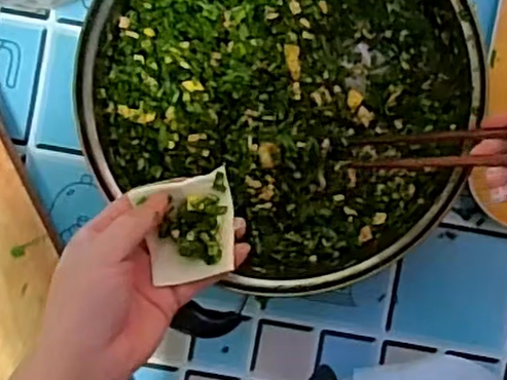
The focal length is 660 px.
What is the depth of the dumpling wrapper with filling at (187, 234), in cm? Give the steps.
Opposite edges: (175, 179), (199, 281)
Actual size ≈ 6.4 cm
Apparent size = √((199 - 175)² + (281 - 179)²) = 105 px
Distance from the camera = focal length · actual size / apparent size = 660 · 6.4 / 105 = 40.2 cm
